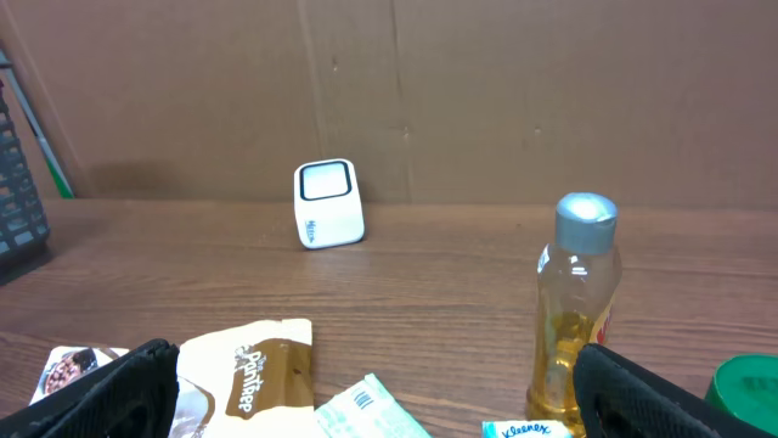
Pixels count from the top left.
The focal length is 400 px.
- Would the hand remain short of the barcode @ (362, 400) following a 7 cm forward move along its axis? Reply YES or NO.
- YES.
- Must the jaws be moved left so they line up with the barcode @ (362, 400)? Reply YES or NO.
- YES.
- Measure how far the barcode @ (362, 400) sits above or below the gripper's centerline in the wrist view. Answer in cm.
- Offset is 16.9 cm down.
